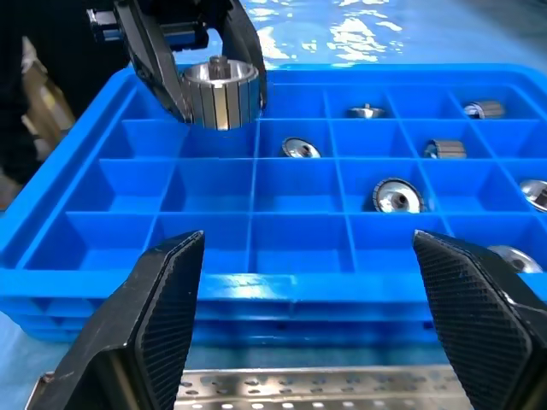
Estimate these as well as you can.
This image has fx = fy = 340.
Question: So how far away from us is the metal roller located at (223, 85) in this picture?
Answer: 13.4 centimetres

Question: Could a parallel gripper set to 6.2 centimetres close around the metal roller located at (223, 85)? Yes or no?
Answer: yes

